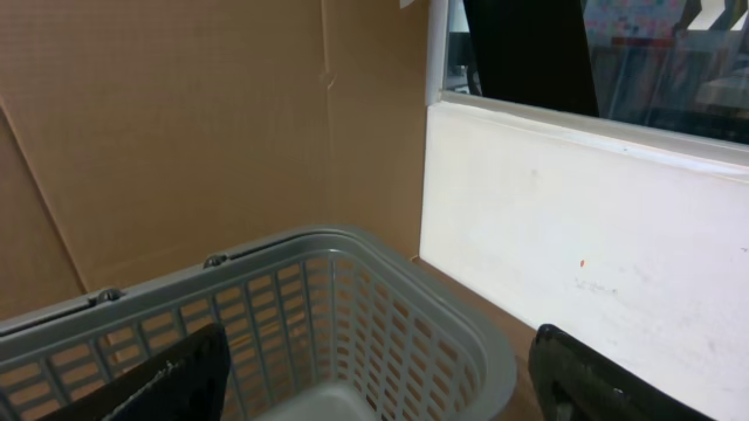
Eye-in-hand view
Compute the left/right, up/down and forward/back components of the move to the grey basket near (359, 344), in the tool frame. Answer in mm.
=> It's 23 mm to the left, 306 mm down and 301 mm forward in the gripper's frame.
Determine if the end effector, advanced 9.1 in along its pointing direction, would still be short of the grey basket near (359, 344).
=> yes
